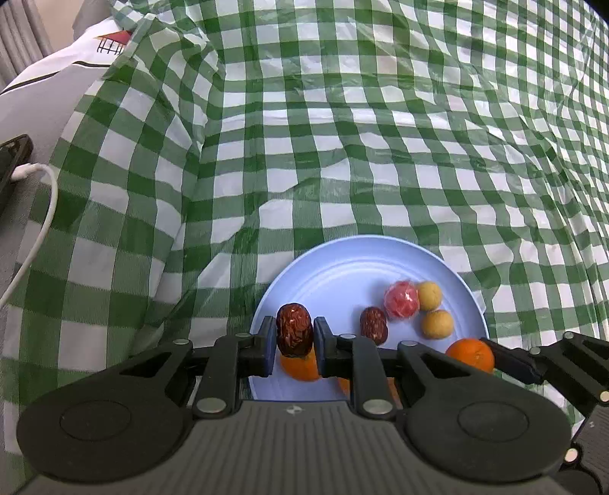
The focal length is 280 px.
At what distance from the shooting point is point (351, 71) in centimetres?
37.2

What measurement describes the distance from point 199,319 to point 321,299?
10.4cm

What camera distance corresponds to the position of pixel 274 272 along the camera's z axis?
0.247 m

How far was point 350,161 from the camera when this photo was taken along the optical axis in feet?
1.011

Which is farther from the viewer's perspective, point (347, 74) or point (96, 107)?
point (347, 74)

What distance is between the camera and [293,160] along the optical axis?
0.311 metres

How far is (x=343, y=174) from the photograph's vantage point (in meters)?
0.299

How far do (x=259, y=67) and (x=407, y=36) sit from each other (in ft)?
0.799

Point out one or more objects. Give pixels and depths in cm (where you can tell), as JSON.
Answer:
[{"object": "green checked cloth", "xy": [381, 133], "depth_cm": 33.9}, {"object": "wrinkled brown date", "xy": [293, 335], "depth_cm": 13.3}, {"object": "white cable", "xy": [53, 195]}, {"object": "light blue plate", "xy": [342, 267], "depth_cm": 23.9}, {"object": "white printed cushion", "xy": [66, 55]}]

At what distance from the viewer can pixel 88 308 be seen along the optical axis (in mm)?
144

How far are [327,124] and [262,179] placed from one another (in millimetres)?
130

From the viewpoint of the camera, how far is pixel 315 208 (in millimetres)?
281

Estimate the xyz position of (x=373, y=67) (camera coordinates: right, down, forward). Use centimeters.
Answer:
(12.3, -29.6, 36.6)

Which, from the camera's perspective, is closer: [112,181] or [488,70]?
[112,181]

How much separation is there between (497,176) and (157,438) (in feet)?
1.428

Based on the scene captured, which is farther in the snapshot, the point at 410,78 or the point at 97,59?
the point at 410,78

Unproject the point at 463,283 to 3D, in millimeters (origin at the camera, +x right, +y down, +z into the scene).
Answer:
(147, 26, 216)

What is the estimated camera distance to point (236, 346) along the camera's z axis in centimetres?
9.1
